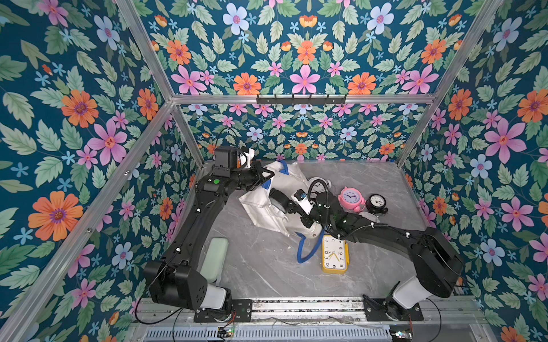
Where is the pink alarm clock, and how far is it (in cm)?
(349, 197), 104.5 cm
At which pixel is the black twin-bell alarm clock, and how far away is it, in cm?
(374, 204), 100.7 cm
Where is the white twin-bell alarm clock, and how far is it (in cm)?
(315, 184), 66.5 cm
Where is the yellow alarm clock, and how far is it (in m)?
(336, 254), 0.863 m
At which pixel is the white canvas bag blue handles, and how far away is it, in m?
(287, 175), 0.749 m
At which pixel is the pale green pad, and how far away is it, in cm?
(214, 261), 84.7 cm
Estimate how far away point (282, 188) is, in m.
0.957
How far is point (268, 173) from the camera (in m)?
0.745
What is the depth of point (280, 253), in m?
0.900
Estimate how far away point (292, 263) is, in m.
0.873
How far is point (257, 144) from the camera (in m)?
1.174
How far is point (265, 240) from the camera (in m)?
0.936
